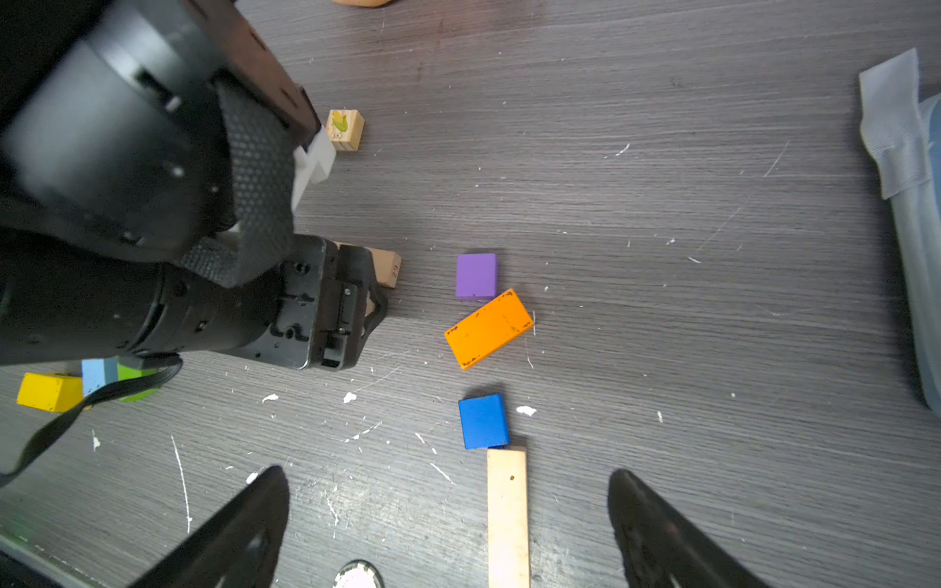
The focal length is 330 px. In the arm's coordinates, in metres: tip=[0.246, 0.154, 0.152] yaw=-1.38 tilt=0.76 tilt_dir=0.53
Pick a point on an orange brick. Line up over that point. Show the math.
Orange brick: at (501, 321)
Where the gripper would land: (508, 426)
Error right in the image ≈ -0.001 m
Error up in the image ≈ 0.064 m
Image right, in the arm's axes = (cos(yaw), sin(yaw)) = (cos(-1.38), sin(-1.38)) = (0.190, -0.982)
Image up, in the arm's axes = (-sin(yaw), cos(yaw)) = (0.982, 0.190)
Move = error right * image right + error up * image up = -0.001 * (0.190, -0.982) + 0.064 * (0.982, 0.190) = (0.063, 0.013) m
Target = tip + move = (0.246, 0.154) + (0.063, 0.013) = (0.309, 0.167) m
Length of the move = sqrt(0.063^2 + 0.013^2) = 0.064 m
Lined up before the move (within 0.02 m)? 0.064 >= 0.02, so no
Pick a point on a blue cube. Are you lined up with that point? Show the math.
Blue cube: at (482, 411)
Where the gripper would land: (508, 426)
Error right in the image ≈ -0.017 m
Error up in the image ≈ 0.009 m
Image right, in the arm's axes = (cos(yaw), sin(yaw)) = (cos(-1.38), sin(-1.38)) = (0.190, -0.982)
Image up, in the arm's axes = (-sin(yaw), cos(yaw)) = (0.982, 0.190)
Move = error right * image right + error up * image up = -0.017 * (0.190, -0.982) + 0.009 * (0.982, 0.190) = (0.006, 0.018) m
Target = tip + move = (0.246, 0.154) + (0.006, 0.018) = (0.252, 0.172) m
Length of the move = sqrt(0.006^2 + 0.018^2) = 0.019 m
Lined up (within 0.02 m)? 0.019 < 0.02, so yes
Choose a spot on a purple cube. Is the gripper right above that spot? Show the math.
Purple cube: at (475, 286)
Where the gripper would land: (508, 426)
Error right in the image ≈ -0.018 m
Error up in the image ≈ 0.089 m
Image right, in the arm's axes = (cos(yaw), sin(yaw)) = (cos(-1.38), sin(-1.38)) = (0.190, -0.982)
Image up, in the arm's axes = (-sin(yaw), cos(yaw)) = (0.982, 0.190)
Move = error right * image right + error up * image up = -0.018 * (0.190, -0.982) + 0.089 * (0.982, 0.190) = (0.084, 0.035) m
Target = tip + move = (0.246, 0.154) + (0.084, 0.035) = (0.330, 0.189) m
Length of the move = sqrt(0.084^2 + 0.035^2) = 0.091 m
Lined up (within 0.02 m)? 0.091 >= 0.02, so no
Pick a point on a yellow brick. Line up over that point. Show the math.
Yellow brick: at (60, 393)
Where the gripper would land: (508, 426)
Error right in the image ≈ -0.424 m
Error up in the image ≈ 0.021 m
Image right, in the arm's axes = (cos(yaw), sin(yaw)) = (cos(-1.38), sin(-1.38)) = (0.190, -0.982)
Image up, in the arm's axes = (-sin(yaw), cos(yaw)) = (0.982, 0.190)
Move = error right * image right + error up * image up = -0.424 * (0.190, -0.982) + 0.021 * (0.982, 0.190) = (-0.060, 0.420) m
Target = tip + move = (0.246, 0.154) + (-0.060, 0.420) = (0.186, 0.574) m
Length of the move = sqrt((-0.060)^2 + 0.420^2) = 0.424 m
Lined up before the move (within 0.02 m)? 0.424 >= 0.02, so no
